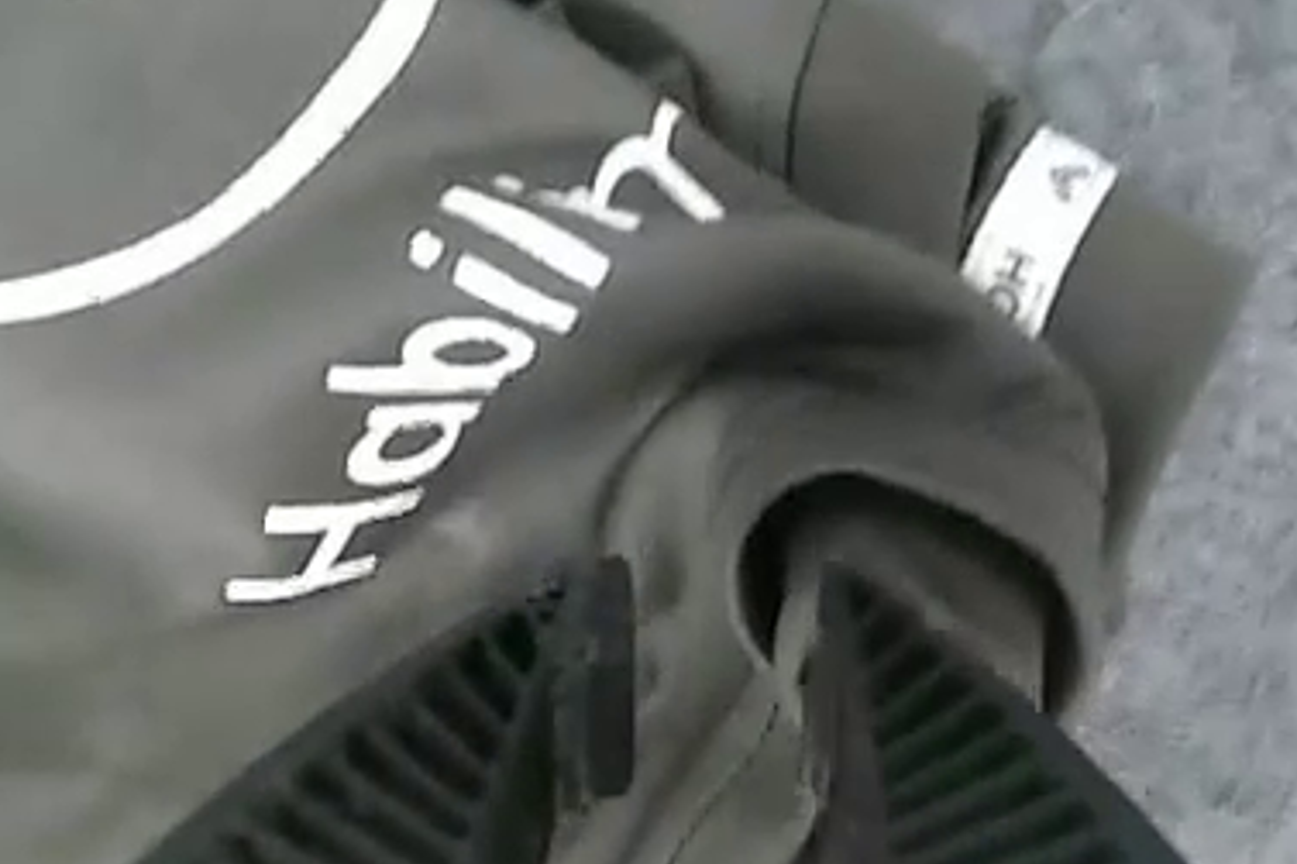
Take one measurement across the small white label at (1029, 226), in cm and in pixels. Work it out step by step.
Actual span ≈ 1.2 cm
Opposite edges: (988, 206), (1078, 249)
Apparent span = √((1078 - 988)² + (249 - 206)²) = 100 px
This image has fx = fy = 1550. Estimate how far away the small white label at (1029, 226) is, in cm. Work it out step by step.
Depth = focal length · actual span / apparent span = 1550 · 1.2 / 100 = 18.6 cm
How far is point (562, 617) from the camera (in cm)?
12.5
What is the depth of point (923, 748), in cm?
10.7
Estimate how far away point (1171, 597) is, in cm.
20.2
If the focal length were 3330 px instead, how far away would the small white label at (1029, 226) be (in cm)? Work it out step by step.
Depth = focal length · actual span / apparent span = 3330 · 1.2 / 100 = 40.0 cm
